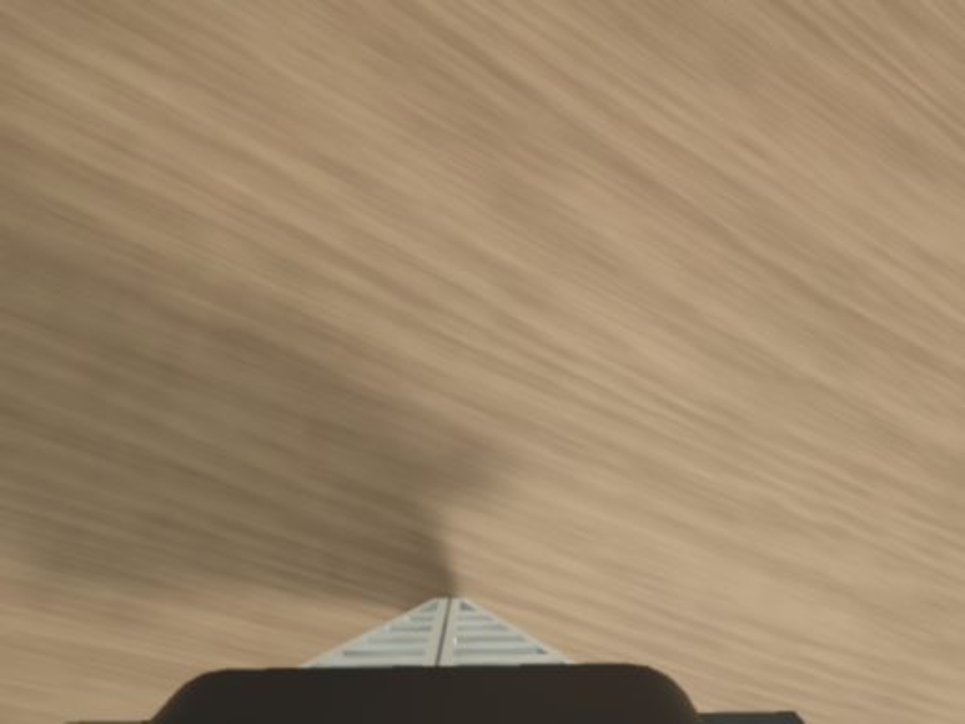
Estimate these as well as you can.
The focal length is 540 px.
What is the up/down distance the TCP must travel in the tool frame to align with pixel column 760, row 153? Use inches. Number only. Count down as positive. -5.1
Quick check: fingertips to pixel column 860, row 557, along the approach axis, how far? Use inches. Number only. 1.5
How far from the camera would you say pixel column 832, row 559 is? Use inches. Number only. 7.2
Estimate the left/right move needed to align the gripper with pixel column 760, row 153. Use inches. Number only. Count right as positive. 3.6
